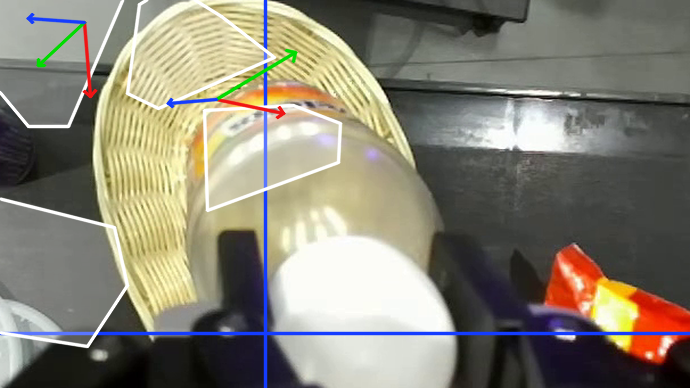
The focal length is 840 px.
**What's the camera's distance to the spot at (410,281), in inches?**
6.1 inches

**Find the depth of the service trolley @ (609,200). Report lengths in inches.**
20.4 inches

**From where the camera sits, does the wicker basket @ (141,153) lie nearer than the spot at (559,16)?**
yes

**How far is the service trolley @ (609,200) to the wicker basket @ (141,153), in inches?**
10.7 inches

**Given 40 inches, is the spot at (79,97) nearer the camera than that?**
yes

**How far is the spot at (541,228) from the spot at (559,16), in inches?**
39.5 inches

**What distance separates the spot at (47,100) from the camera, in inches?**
18.8 inches

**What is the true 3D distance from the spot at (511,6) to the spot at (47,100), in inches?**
39.6 inches

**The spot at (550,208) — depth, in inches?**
20.2 inches

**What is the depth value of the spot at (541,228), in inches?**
20.2 inches

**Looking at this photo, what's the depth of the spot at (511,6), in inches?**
53.4 inches

